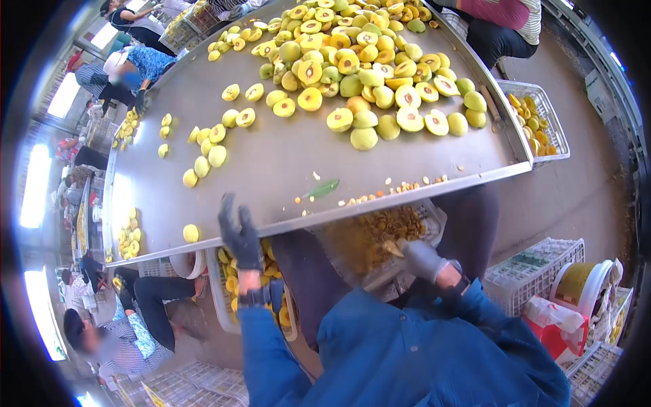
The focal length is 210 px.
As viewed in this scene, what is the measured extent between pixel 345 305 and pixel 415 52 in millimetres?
696

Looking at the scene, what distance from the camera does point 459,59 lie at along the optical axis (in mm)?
450

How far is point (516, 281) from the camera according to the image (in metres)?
0.476

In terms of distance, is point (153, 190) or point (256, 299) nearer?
point (256, 299)

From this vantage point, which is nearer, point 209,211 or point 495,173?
point 495,173

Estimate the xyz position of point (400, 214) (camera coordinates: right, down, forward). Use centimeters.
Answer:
(23.5, 1.7, 73.1)

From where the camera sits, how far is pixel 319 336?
1.443ft

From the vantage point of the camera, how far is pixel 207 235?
22.91 inches

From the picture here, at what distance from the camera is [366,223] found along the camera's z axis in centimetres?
75.6

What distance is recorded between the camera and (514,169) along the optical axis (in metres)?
0.343

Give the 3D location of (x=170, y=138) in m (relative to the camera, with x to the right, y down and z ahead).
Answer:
(-0.739, -0.323, 0.678)

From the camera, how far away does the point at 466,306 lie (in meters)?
0.311

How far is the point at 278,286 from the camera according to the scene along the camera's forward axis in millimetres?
390

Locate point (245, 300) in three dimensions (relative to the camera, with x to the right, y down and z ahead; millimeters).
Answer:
(-169, 169, 340)

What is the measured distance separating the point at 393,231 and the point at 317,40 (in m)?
0.676

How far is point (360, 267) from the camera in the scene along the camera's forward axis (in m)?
0.742

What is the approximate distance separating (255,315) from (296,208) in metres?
0.266

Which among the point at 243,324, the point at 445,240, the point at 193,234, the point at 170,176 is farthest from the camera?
the point at 170,176

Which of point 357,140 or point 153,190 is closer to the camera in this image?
point 357,140

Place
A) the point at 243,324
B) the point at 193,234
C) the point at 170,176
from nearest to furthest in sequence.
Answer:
1. the point at 243,324
2. the point at 193,234
3. the point at 170,176

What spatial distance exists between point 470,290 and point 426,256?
120 mm

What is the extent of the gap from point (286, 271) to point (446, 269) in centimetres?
38.3

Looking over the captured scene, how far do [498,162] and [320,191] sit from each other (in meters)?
0.468
